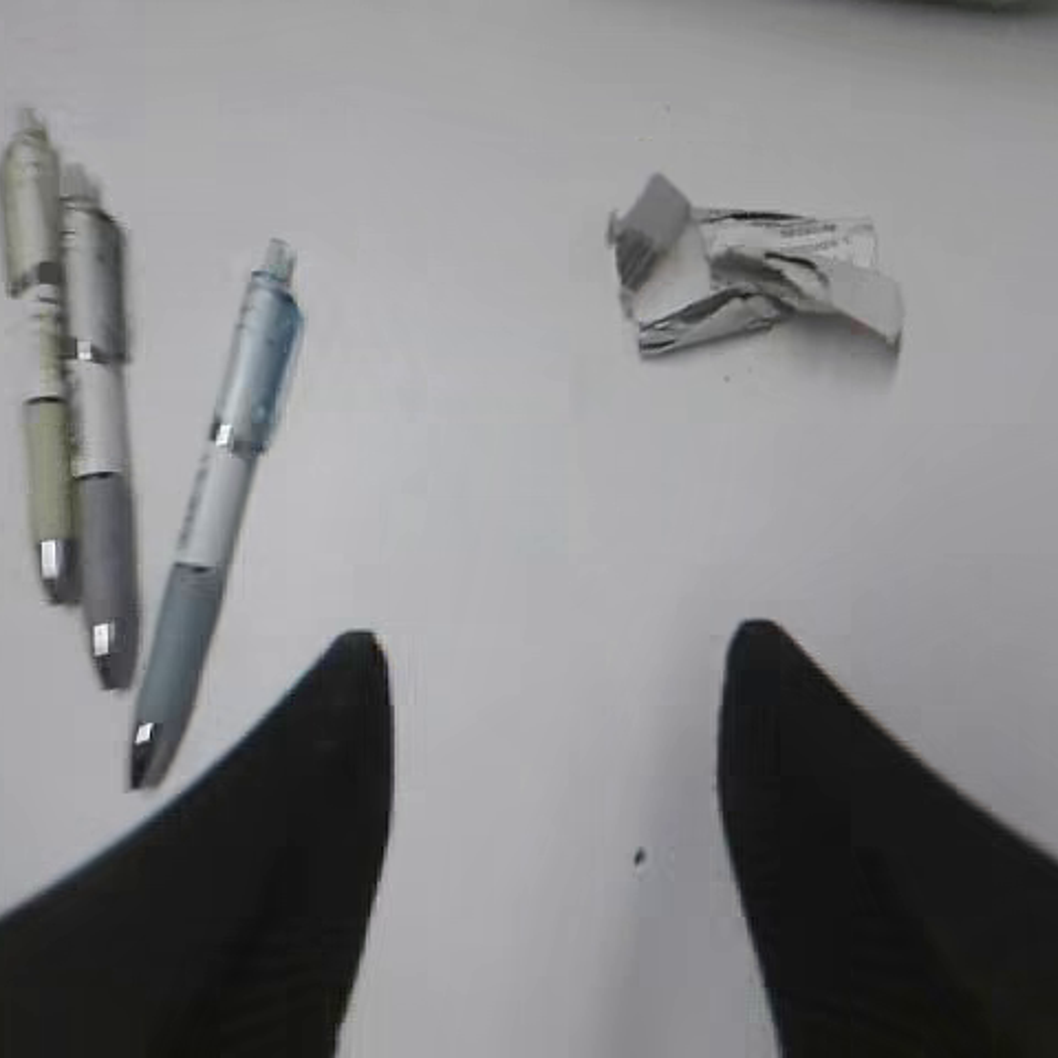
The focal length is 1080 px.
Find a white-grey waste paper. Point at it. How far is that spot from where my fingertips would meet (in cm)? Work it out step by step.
Where the fingertips would meet: at (563, 715), depth ≈ 12.1 cm
White-grey waste paper: at (704, 274), depth ≈ 29.2 cm
Forward = object depth - fingertip depth = 29.2 - 12.1 = 17.1 cm
Right of the fingertips ≈ 3.6 cm
Down from the fingertips ≈ -8.3 cm
Total distance = √(forward² + right² + down²) = √(17.1² + 3.6² + (-8.3)²) = 19.3 cm
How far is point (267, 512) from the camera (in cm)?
27.6
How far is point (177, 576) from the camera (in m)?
0.264
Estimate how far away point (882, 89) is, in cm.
31.1
